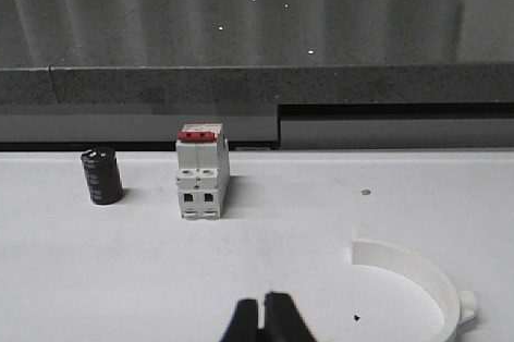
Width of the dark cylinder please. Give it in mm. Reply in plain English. A grasp on the dark cylinder requires a jaw opening of about 28 millimetres.
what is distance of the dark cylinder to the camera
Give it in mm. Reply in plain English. The estimated depth of the dark cylinder from the camera is 474 millimetres.
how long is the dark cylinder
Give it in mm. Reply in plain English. In the real world, the longest dimension of the dark cylinder is about 52 millimetres.
